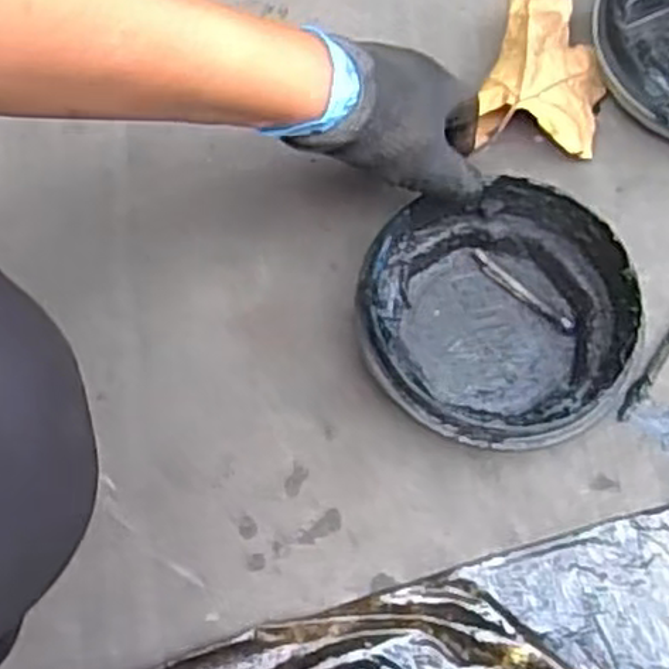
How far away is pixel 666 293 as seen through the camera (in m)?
0.613

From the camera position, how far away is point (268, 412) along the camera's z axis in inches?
23.03

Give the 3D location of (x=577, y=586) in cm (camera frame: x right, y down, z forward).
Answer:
(14.0, 14.5, 55.5)

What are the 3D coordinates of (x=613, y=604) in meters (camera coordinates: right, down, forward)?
(0.160, 0.154, 0.552)

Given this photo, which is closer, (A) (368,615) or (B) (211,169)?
(A) (368,615)

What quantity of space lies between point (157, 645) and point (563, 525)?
24.6 centimetres

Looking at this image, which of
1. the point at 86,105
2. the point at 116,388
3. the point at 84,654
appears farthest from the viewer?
the point at 116,388

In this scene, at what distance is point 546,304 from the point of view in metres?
0.603

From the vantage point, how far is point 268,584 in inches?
21.74

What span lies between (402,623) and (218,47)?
0.332 m

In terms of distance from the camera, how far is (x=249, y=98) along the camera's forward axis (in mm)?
418

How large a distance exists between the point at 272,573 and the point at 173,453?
0.301ft

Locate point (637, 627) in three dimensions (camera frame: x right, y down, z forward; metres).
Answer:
(0.172, 0.166, 0.549)

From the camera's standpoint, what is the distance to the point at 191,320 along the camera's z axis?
0.604 m

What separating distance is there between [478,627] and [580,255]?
0.757 ft

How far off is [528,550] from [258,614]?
0.162 m

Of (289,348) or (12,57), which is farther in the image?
(289,348)

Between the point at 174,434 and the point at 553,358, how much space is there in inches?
9.45

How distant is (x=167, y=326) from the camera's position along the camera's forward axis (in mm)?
600

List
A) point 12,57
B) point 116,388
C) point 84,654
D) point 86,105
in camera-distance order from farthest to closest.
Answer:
point 116,388 > point 84,654 > point 86,105 > point 12,57

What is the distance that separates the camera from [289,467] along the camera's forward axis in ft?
1.881

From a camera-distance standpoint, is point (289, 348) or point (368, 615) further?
point (289, 348)

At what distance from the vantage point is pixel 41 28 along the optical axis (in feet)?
1.178
